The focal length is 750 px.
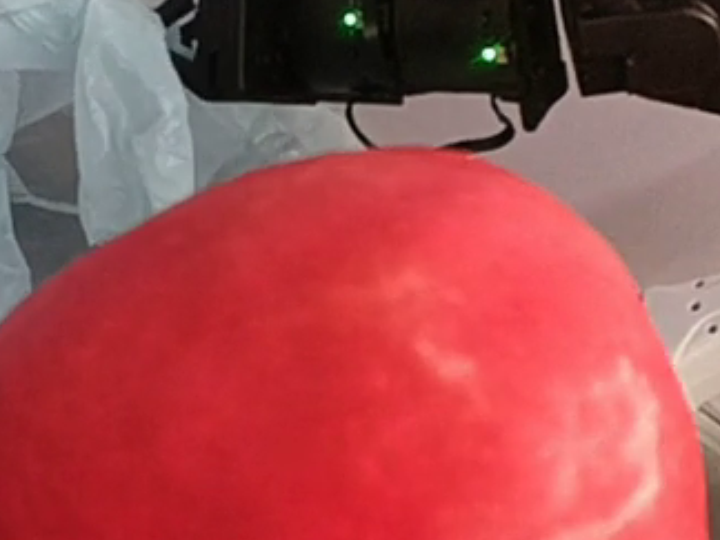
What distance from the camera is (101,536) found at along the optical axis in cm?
5.1

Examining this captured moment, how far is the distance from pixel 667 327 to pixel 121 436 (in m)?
0.380

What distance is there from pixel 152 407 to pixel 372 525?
1.8 cm

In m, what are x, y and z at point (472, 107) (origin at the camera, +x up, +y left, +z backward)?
(0.128, -0.089, -0.576)

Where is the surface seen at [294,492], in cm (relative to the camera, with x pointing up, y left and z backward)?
(-1.5, 0.4, -5.0)

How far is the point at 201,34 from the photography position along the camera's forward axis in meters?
0.303

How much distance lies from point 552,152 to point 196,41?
1.185ft

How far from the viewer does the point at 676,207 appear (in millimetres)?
579

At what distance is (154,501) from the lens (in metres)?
0.051

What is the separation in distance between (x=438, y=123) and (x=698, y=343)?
0.975 feet

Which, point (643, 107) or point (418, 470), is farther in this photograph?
point (643, 107)

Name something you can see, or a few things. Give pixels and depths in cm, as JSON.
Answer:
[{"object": "apple", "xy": [332, 467], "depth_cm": 5.0}]

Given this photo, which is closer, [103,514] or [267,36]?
[103,514]

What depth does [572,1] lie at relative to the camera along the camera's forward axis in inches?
9.68

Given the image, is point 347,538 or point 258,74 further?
point 258,74

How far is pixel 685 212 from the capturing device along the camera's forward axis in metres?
0.577

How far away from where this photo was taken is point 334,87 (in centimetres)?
30.5

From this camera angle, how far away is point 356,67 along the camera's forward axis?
29.2 cm
